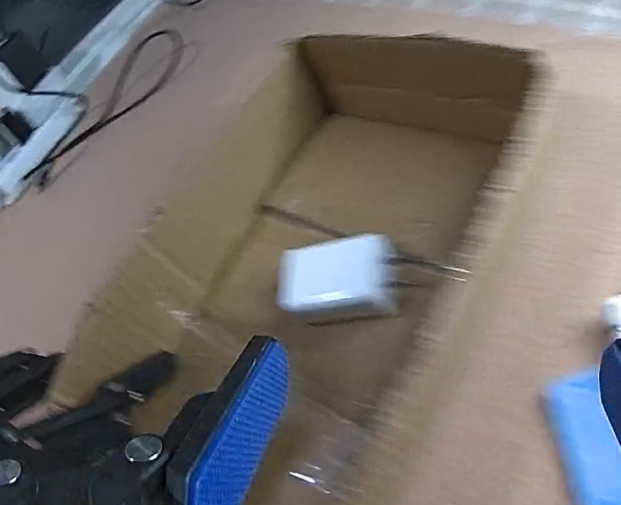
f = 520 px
(1) depth check: pixel 86,64 vs pixel 438,395, which is farther
Reply in plain English.
Solution: Comparing how far pixel 86,64 and pixel 438,395 are from the camera, the farther is pixel 86,64.
(2) Next, the distance between pixel 438,395 and pixel 517,44. Reply in plain English.
Solution: The vector from pixel 438,395 to pixel 517,44 has a length of 23.7 centimetres.
(3) How far into the scene is pixel 517,44, counting from the camera? Reply in plain English.
Solution: Pixel 517,44 appears at a camera distance of 30.4 centimetres.
(4) Estimate how far from the lens pixel 187,170 is. Reply in plain English.
Solution: The scene depth at pixel 187,170 is 28.1 centimetres.
(5) Does pixel 547,479 fall at a range of less than 9.6 centimetres from the camera? Reply YES or NO.
Solution: NO.
